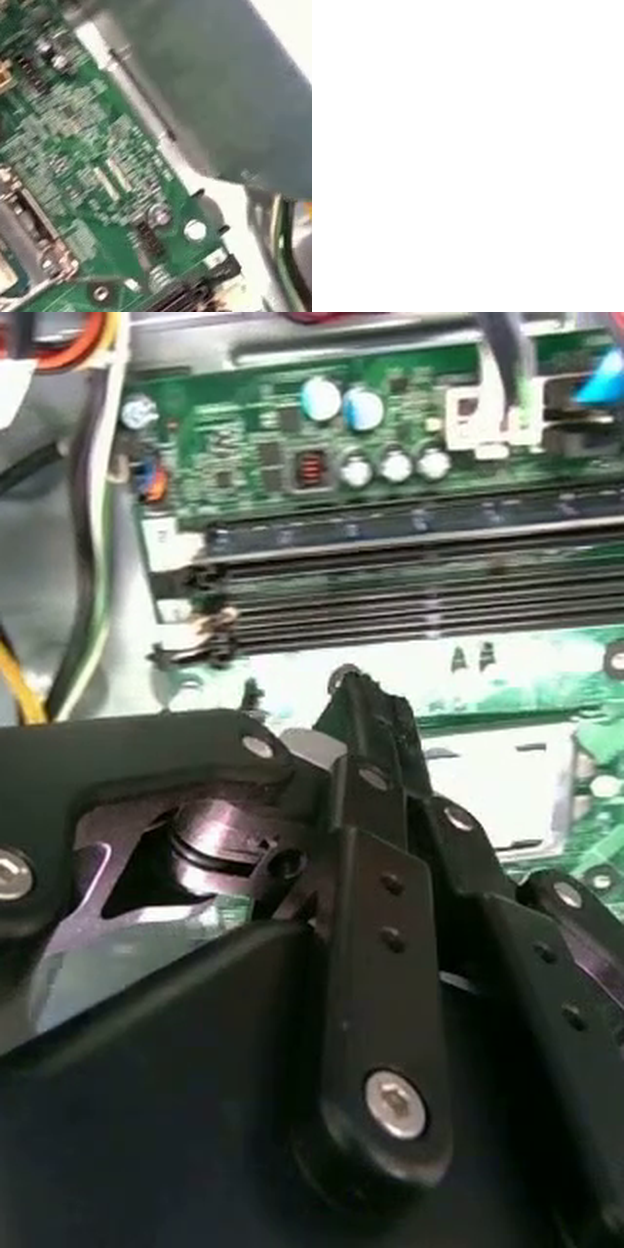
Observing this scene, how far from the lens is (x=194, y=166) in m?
0.226

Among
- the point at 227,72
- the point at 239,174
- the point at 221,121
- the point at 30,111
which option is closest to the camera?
the point at 227,72

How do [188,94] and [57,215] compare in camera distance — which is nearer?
[188,94]

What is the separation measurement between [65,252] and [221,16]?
0.465 ft

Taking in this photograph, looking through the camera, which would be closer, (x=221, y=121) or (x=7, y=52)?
(x=221, y=121)

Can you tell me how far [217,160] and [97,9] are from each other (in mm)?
68

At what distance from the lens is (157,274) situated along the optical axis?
0.220 metres

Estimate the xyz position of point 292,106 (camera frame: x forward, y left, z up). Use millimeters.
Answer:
(90, -21, 8)

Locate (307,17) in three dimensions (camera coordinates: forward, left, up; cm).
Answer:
(7.8, -2.0, 1.9)

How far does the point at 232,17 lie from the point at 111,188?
137 millimetres

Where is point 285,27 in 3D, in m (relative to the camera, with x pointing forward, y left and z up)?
(0.078, -0.017, 0.017)

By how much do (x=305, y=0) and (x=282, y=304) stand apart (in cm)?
17.5

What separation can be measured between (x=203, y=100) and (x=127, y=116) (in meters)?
0.078

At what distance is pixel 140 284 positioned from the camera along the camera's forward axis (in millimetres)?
219

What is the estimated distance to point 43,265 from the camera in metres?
0.211

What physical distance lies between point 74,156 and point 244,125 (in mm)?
105

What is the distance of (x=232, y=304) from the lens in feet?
0.671

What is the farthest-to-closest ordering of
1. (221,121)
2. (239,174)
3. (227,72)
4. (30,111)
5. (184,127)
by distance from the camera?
(30,111)
(184,127)
(239,174)
(221,121)
(227,72)

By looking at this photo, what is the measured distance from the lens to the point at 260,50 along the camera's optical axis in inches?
3.43

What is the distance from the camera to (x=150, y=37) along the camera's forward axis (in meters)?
0.150

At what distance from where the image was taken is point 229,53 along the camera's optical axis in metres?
0.100

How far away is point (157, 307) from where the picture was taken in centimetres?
21.3
